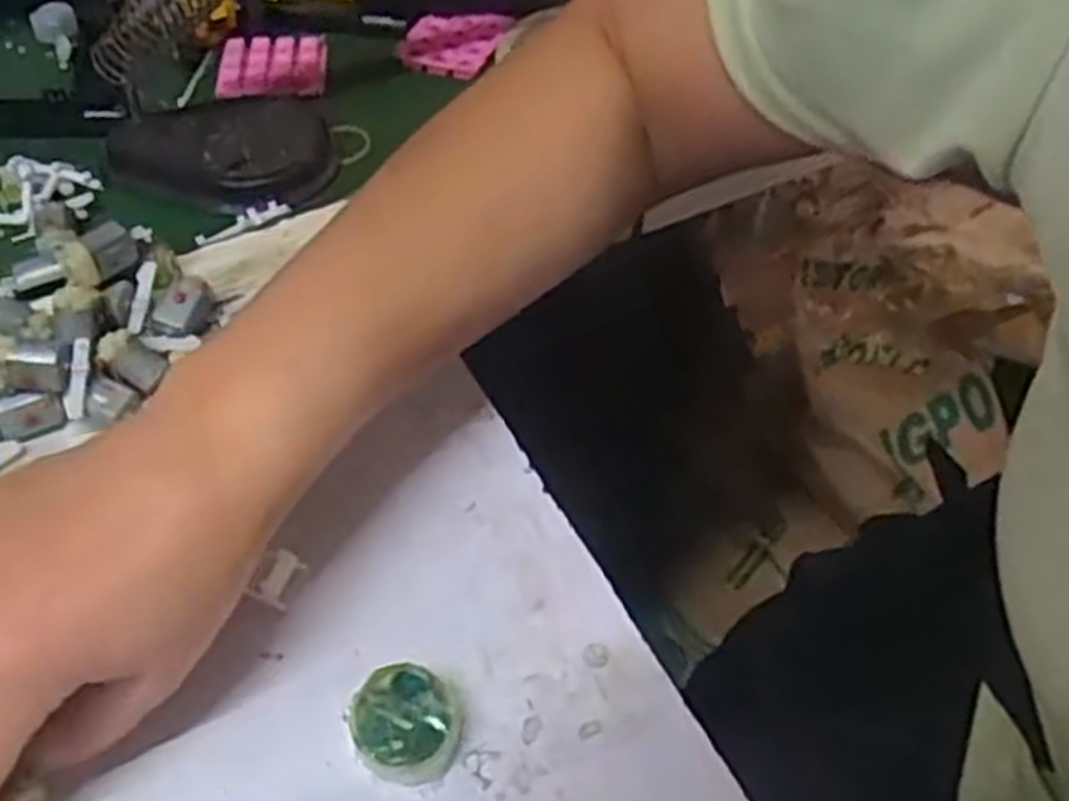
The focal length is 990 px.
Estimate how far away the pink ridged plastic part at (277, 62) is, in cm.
54.7
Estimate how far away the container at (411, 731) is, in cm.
31.1
